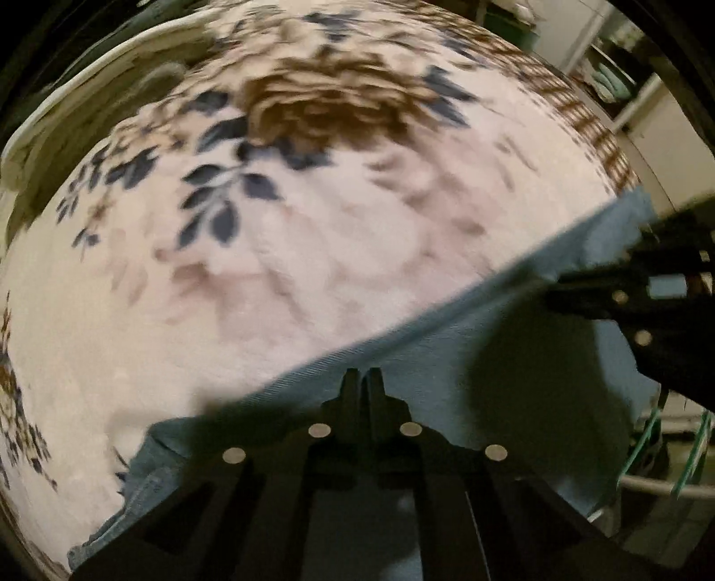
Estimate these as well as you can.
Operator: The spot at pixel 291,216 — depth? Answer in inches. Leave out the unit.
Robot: 5.4
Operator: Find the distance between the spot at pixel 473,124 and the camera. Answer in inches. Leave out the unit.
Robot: 6.4
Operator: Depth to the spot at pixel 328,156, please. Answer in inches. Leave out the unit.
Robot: 5.7
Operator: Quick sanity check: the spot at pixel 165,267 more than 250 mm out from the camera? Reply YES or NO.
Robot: NO
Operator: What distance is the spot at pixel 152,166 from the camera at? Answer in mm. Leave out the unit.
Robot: 135
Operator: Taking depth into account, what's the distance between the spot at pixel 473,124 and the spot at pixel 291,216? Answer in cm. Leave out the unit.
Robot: 15.5
